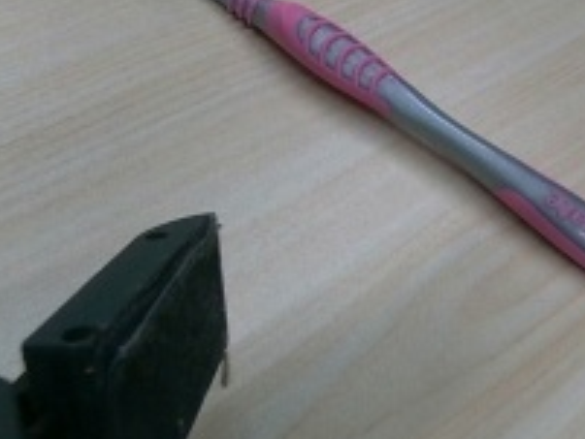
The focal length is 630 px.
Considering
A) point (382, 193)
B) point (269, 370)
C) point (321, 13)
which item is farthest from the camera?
point (321, 13)

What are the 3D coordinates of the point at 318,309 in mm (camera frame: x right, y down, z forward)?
(6, 18, 131)

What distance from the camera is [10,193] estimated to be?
0.14 meters

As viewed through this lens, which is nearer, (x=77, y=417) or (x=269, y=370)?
(x=77, y=417)

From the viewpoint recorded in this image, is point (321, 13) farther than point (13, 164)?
Yes

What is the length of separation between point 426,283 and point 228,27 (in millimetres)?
81

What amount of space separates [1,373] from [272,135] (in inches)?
2.79

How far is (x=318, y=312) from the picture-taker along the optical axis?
131 millimetres

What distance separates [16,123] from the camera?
0.14m

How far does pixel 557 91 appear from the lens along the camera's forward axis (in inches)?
6.50

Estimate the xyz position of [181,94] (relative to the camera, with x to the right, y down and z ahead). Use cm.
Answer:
(-2.5, -2.9, 15.1)

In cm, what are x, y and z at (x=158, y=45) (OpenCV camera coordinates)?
(-3.1, -4.2, 15.7)

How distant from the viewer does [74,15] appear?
0.519 ft

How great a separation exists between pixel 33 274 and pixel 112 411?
7.0 centimetres

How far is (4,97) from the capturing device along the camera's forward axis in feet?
0.48

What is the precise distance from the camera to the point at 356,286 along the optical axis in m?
0.13

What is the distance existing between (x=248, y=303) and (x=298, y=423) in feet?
0.08

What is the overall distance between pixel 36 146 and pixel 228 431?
7.1cm

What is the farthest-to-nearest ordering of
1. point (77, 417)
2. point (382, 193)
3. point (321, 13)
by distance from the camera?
1. point (321, 13)
2. point (382, 193)
3. point (77, 417)

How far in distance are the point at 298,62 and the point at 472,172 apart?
5.2cm

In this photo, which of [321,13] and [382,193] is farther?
[321,13]

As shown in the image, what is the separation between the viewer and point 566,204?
0.454 ft

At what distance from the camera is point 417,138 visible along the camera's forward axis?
150 millimetres
